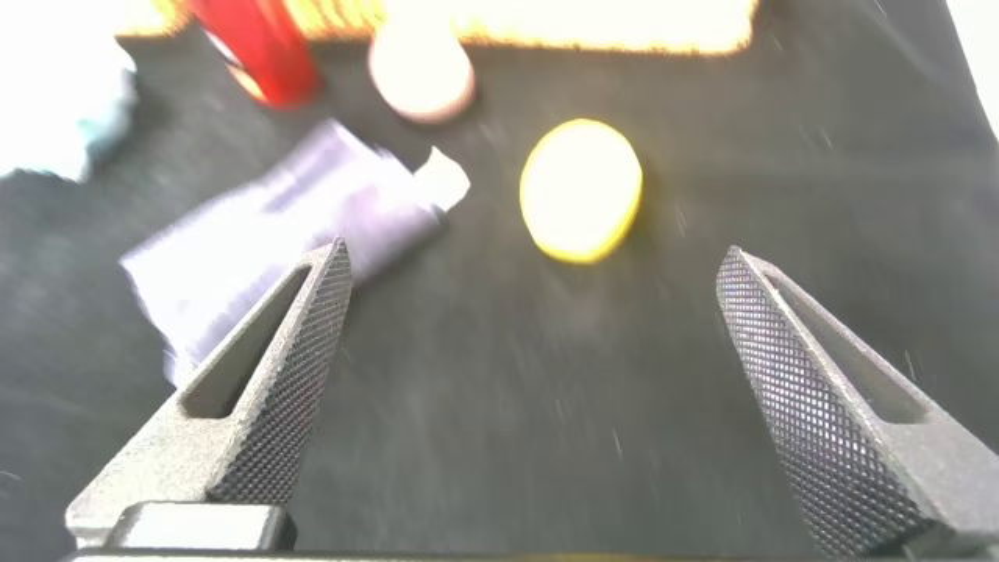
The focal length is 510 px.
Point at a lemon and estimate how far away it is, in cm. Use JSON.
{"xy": [581, 192], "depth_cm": 28.0}
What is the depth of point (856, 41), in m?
0.363
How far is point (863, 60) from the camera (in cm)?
35.6
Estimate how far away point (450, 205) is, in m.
0.335
